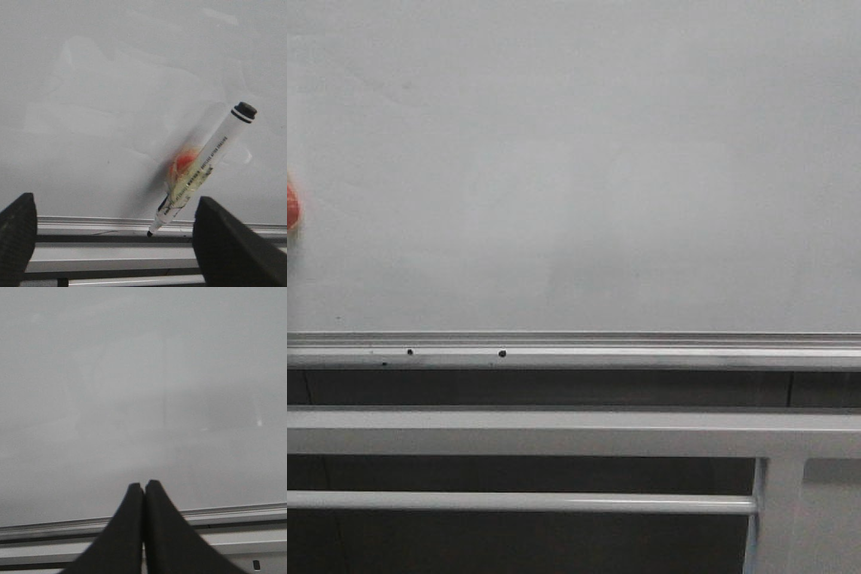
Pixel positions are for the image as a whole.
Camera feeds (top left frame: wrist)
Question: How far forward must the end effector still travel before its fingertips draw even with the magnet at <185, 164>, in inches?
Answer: Around 4.1 inches forward.

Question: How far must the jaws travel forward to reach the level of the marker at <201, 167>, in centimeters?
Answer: 9.3 centimeters in the pointing direction.

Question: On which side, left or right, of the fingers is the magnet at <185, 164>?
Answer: Looks like right.

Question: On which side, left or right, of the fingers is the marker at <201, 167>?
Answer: Looks like right.

